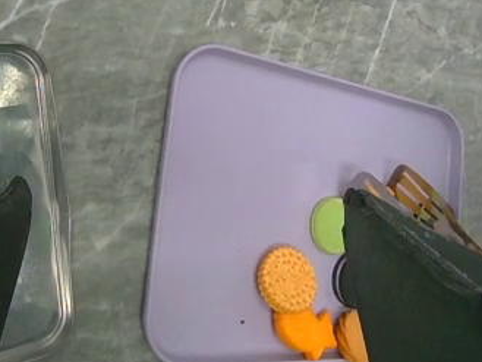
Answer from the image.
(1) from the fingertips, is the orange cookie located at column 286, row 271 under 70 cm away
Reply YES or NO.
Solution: YES
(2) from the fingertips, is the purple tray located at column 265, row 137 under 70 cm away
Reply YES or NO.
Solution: YES
